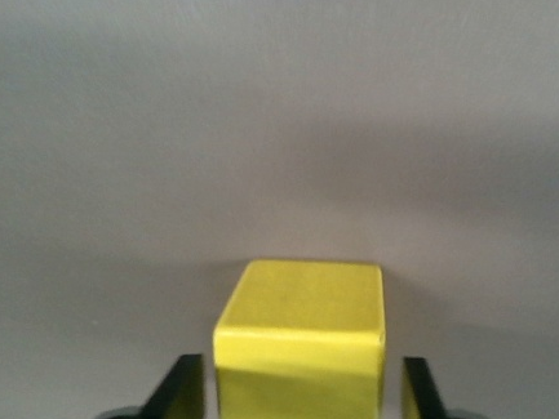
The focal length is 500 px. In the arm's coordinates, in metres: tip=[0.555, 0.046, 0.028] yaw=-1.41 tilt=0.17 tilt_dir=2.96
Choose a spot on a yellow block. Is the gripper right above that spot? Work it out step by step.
Yellow block: at (300, 364)
Where the gripper would land: (306, 382)
Offset right in the image ≈ 0.000 m
Offset up in the image ≈ 0.017 m
Image right, in the arm's axes = (cos(yaw), sin(yaw)) = (cos(-1.41), sin(-1.41)) = (0.160, -0.987)
Image up, in the arm's axes = (-sin(yaw), cos(yaw)) = (0.987, 0.160)
Move = offset right · image right + offset up · image up = 0.000 · (0.160, -0.987) + 0.017 · (0.987, 0.160) = (0.017, 0.003) m
Goal = tip + move = (0.555, 0.046) + (0.017, 0.003) = (0.572, 0.049) m
Length of the move = √(0.017² + 0.003²) = 0.017 m
Lined up (within 0.02 m)? 0.017 < 0.02, so yes
